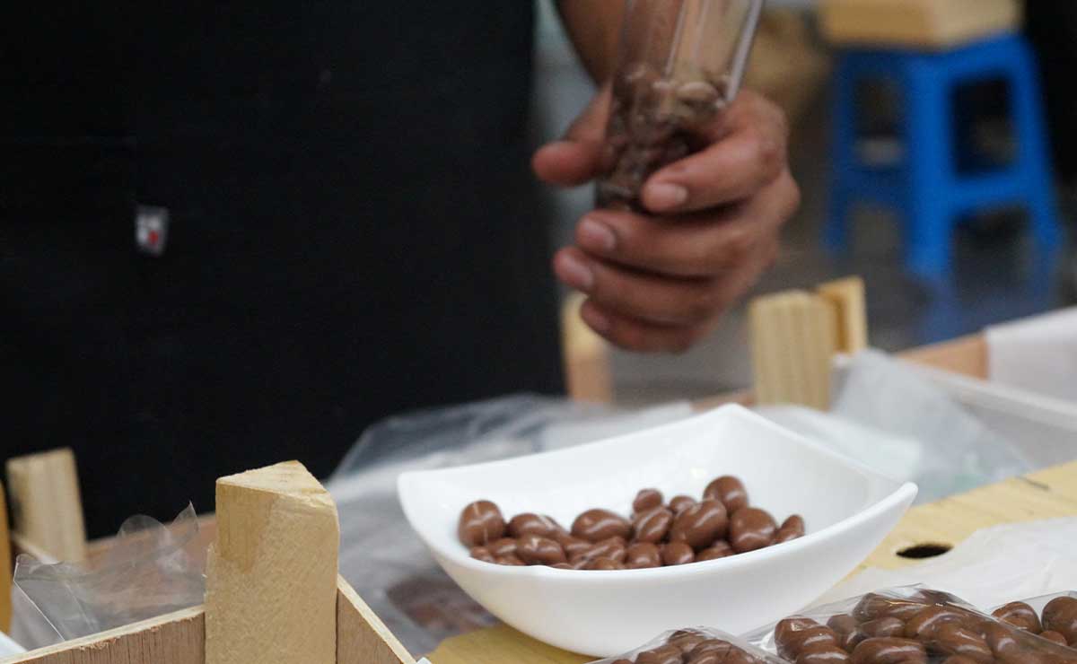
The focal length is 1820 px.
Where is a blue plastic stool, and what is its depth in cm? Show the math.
Position in the image: (937, 149)
Edges: (831, 194), (1040, 106)
Size in the image = sqrt((1040 - 831)^2 + (194 - 106)^2) = 227 px
Actual size: about 30.9 cm
Distance from the camera = focal length * actual size / size in the image = 1820 * 30.9 / 227 = 247.7 cm
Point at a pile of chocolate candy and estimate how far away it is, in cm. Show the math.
Position in the image: (629, 536)
Edges: (461, 539), (803, 523)
Size in the image = sqrt((803 - 461)^2 + (539 - 523)^2) = 342 px
Actual size: about 13.1 cm
Distance from the camera = focal length * actual size / size in the image = 1820 * 13.1 / 342 = 69.7 cm
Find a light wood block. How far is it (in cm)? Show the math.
Position in the image: (792, 347)
Edges: (788, 291), (795, 403)
Size in the image = sqrt((795 - 788)^2 + (403 - 291)^2) = 112 px
Actual size: about 5.8 cm
Distance from the camera = focal length * actual size / size in the image = 1820 * 5.8 / 112 = 94.2 cm
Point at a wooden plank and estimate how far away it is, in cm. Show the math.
Position in the image: (48, 502)
Edges: (32, 454), (66, 561)
Size in the image = sqrt((66 - 32)^2 + (561 - 454)^2) = 112 px
Actual size: about 5.0 cm
Distance from the camera = focal length * actual size / size in the image = 1820 * 5.0 / 112 = 81.2 cm
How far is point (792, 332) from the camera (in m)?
0.936
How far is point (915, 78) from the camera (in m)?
2.385
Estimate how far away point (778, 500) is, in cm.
71.9
